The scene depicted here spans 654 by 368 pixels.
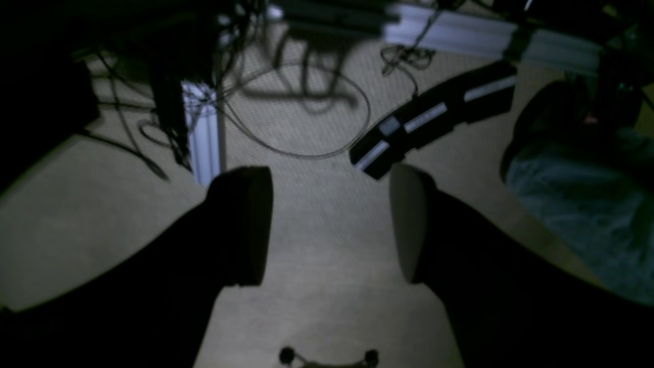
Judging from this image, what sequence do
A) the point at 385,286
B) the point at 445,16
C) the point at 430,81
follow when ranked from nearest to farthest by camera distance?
the point at 445,16
the point at 430,81
the point at 385,286

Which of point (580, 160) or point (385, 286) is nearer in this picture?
point (580, 160)

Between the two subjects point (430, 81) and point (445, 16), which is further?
point (430, 81)

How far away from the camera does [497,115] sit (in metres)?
0.586

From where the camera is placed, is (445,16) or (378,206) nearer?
(445,16)

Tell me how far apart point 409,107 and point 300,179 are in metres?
0.293

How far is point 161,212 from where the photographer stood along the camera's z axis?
708mm

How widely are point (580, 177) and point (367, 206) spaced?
42.8cm

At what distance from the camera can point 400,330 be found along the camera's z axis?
1127mm

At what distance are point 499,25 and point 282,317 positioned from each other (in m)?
1.025

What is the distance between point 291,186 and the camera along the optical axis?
0.685 meters

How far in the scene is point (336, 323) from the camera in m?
1.066

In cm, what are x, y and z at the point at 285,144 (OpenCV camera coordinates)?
(-9.4, -8.8, 62.7)

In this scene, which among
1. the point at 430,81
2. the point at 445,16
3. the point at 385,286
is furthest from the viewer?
the point at 385,286

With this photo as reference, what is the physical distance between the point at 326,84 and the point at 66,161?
585mm

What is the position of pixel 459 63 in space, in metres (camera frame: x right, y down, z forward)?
(0.255, -0.235, 0.540)

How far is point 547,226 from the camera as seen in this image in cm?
53.4

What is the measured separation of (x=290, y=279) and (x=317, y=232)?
22.1 cm

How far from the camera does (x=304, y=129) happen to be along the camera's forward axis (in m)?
0.609

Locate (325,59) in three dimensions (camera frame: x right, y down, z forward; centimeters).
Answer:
(-0.5, -23.6, 52.7)

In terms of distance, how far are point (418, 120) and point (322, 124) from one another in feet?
0.660

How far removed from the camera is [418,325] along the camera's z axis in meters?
1.116

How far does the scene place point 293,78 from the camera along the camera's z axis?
1.780 ft
